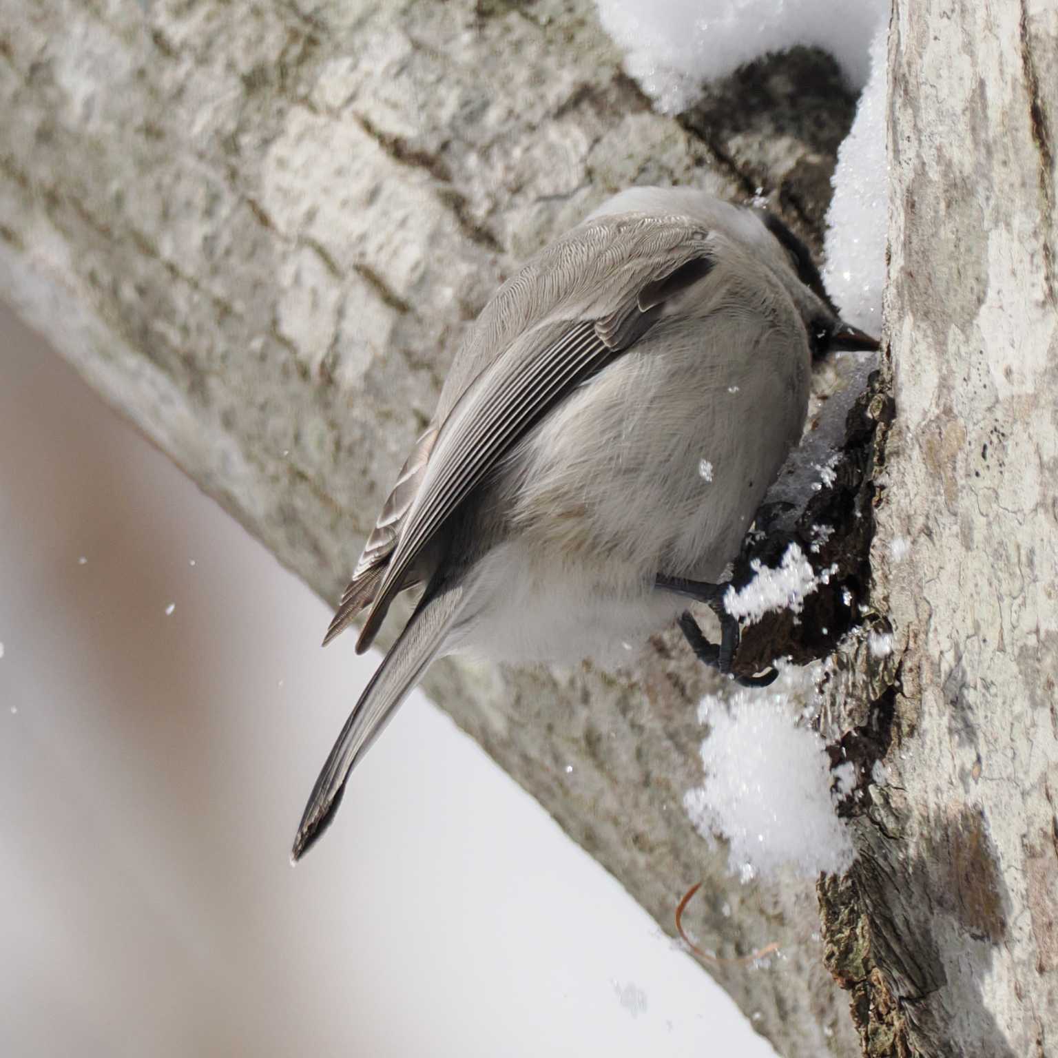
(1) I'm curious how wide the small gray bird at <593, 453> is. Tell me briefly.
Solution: Somewhere near 5.8 centimeters.
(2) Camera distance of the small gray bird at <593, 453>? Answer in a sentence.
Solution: I'd estimate 23.3 centimeters.
